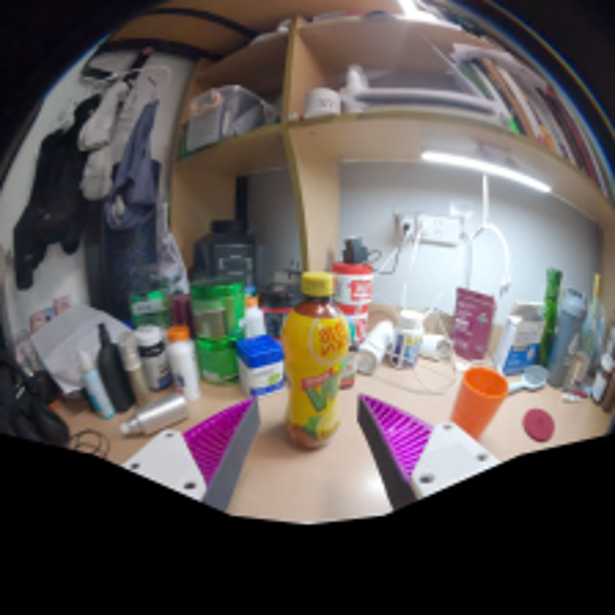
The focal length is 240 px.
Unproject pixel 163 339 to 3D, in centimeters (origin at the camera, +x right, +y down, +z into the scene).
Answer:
(-24.3, 5.5, 34.5)

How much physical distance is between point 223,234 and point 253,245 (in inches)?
3.22

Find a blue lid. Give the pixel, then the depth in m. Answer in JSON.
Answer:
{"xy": [259, 350], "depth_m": 0.349}

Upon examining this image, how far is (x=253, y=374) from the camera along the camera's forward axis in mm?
344

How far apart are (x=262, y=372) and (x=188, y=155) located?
1.914 feet

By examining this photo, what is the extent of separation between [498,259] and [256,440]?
0.745 m

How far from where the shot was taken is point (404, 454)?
7.9cm

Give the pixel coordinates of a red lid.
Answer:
[539, 426]

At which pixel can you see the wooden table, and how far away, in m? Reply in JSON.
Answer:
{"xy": [303, 473], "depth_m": 0.225}

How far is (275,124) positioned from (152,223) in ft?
1.207

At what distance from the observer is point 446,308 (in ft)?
2.128

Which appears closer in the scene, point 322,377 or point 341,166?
point 322,377

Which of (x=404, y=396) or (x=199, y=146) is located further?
(x=199, y=146)

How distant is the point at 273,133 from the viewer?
0.368m

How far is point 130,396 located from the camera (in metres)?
0.278

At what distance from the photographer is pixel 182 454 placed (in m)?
0.072

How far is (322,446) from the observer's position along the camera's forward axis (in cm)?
26.4

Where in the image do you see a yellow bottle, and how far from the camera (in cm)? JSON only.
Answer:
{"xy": [317, 361], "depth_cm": 21.9}

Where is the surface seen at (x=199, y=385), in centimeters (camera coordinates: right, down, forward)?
(-19.7, 14.2, 38.1)

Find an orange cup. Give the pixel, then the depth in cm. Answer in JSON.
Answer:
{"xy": [484, 402], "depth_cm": 20.7}

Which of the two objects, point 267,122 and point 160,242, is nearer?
point 267,122

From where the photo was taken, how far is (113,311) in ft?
1.398
